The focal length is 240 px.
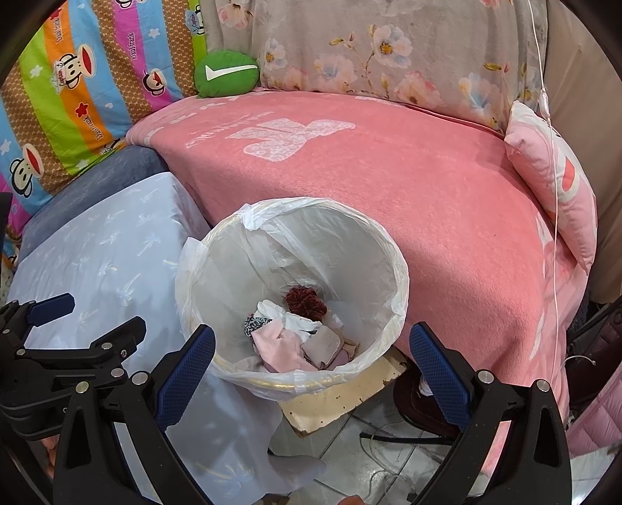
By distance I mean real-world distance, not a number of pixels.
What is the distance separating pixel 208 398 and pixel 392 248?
24.6cm

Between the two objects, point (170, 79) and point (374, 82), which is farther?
point (170, 79)

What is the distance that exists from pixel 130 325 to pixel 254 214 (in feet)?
0.737

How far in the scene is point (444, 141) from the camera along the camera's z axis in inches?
18.38

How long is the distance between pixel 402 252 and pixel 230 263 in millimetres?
231

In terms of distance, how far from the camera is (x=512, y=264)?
232 mm

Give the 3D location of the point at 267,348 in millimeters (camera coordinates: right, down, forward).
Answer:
(-63, 122, 317)

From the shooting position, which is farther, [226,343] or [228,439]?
[226,343]

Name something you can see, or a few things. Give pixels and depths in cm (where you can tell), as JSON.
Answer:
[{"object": "pink blanket", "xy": [389, 175], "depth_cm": 35.4}, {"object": "round trash bin", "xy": [389, 249], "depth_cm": 26.4}, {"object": "green cushion", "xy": [226, 74], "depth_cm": 87.8}, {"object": "pink pillow", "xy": [560, 179]}]

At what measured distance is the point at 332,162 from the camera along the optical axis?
384 mm

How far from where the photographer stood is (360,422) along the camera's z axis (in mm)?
731

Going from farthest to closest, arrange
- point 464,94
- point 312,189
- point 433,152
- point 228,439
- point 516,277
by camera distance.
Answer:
point 464,94, point 433,152, point 312,189, point 516,277, point 228,439

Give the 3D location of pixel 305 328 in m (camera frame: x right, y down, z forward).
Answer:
(-0.012, 0.114, 0.398)

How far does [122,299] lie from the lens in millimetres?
249

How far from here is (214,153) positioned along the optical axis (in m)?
0.439

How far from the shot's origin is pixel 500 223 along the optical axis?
280 millimetres

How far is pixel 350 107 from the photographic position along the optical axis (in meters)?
0.634

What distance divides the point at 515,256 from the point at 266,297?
41.6cm
